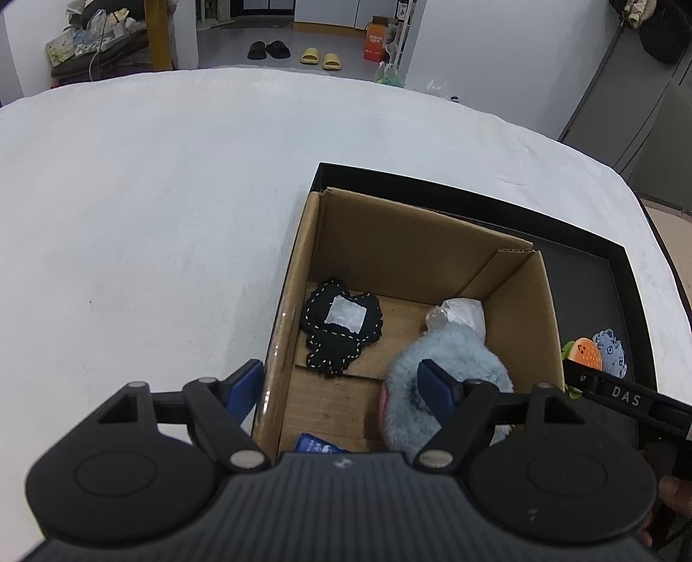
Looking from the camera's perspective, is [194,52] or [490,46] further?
[194,52]

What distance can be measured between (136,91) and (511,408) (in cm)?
67.2

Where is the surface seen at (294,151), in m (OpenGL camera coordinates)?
(-0.056, 0.157, -0.351)

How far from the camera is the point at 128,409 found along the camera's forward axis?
0.248 ft

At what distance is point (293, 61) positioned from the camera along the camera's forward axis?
1.475 meters

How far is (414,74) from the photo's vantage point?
1.176 m

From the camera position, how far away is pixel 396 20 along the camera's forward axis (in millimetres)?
1212

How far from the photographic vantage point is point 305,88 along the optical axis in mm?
450

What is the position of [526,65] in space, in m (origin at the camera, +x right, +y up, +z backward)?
(0.822, 0.990, -1.016)

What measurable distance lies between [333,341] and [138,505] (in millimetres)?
167

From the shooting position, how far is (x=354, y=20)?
1790 millimetres

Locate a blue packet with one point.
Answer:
(314,443)

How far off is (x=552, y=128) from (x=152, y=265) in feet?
5.859

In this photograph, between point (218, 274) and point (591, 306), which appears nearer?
point (218, 274)

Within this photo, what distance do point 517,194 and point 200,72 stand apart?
1.899 feet

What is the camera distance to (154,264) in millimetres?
249

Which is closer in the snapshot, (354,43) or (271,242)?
(271,242)

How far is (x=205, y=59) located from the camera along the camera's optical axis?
146.5 cm
